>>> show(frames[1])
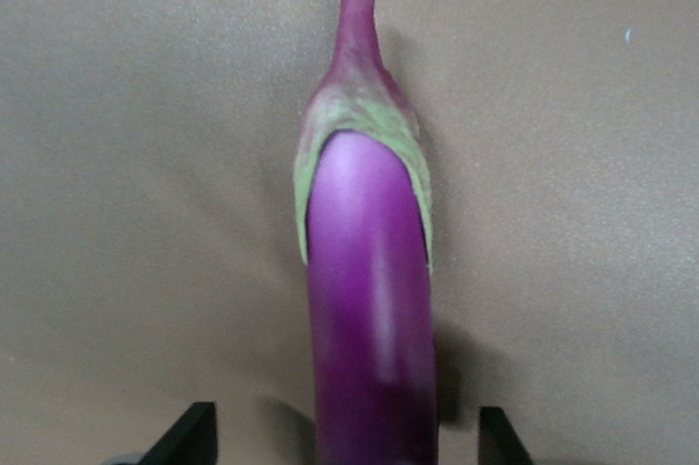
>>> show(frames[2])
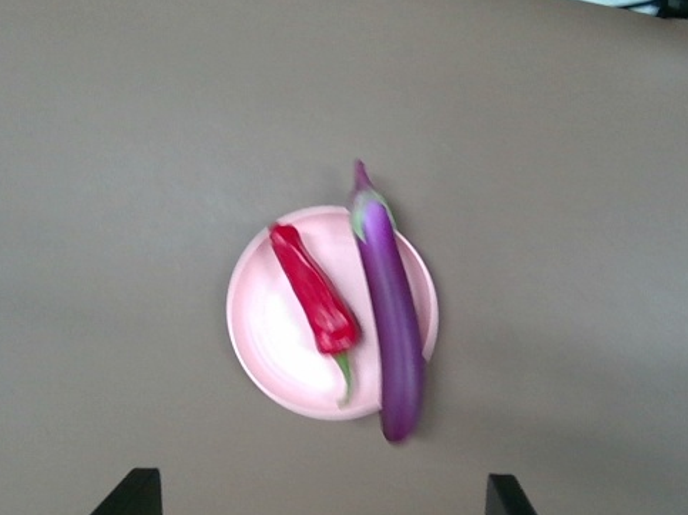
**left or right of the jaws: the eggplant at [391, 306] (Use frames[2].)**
right

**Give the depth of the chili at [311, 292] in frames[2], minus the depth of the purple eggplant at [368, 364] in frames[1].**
38.2 cm

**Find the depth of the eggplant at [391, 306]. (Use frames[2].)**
roughly 48.0 cm

